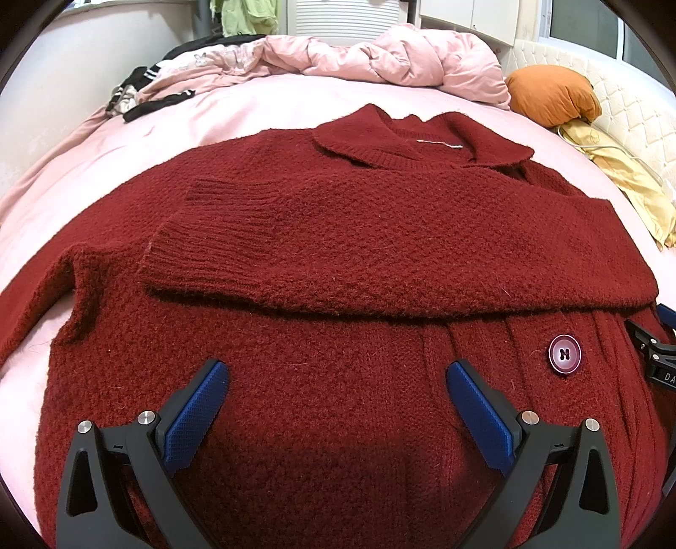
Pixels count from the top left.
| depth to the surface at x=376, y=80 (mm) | 540 |
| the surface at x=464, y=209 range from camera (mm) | 146 |
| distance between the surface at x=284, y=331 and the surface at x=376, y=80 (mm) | 742 |
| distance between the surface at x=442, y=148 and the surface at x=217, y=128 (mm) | 277 |
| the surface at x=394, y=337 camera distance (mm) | 104 |
